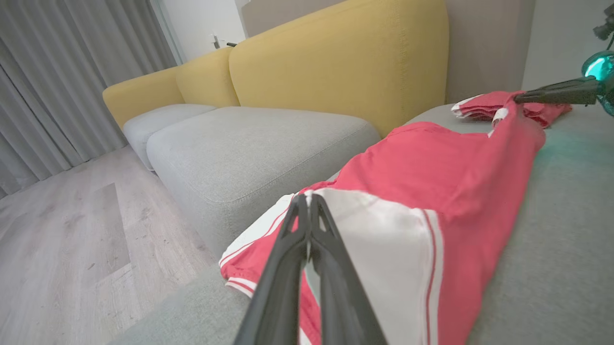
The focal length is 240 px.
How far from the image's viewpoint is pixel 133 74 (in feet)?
8.790

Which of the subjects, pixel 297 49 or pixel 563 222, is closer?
pixel 563 222

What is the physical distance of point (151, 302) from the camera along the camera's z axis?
717 mm

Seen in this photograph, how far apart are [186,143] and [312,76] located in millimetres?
528

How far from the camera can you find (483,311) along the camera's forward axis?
16.7 cm

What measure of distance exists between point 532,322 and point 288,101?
1069 mm

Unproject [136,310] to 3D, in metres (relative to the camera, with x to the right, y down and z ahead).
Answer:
(-0.525, 0.399, 0.701)

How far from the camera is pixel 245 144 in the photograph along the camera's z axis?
663 millimetres

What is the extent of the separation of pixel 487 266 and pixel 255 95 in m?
1.301

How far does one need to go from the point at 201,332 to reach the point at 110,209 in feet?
5.196

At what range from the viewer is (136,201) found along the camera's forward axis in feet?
4.520

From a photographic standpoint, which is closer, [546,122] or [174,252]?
[546,122]

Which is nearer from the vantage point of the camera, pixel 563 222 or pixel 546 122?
pixel 563 222

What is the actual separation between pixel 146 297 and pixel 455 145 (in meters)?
0.946

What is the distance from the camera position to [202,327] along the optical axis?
0.709 ft

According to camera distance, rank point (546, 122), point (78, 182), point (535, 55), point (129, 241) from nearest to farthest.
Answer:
point (546, 122) < point (535, 55) < point (129, 241) < point (78, 182)

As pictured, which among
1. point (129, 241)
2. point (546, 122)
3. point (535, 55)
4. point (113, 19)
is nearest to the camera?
point (546, 122)

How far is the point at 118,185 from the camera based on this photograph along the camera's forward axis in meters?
1.695

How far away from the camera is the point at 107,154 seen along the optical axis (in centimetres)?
262.1

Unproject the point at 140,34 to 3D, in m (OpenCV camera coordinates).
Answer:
(-1.927, -1.726, 2.627)

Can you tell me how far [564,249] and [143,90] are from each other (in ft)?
9.291

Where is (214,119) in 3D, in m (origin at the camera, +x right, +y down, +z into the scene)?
(-0.427, -0.291, 1.077)

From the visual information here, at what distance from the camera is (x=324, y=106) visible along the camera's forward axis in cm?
91.7
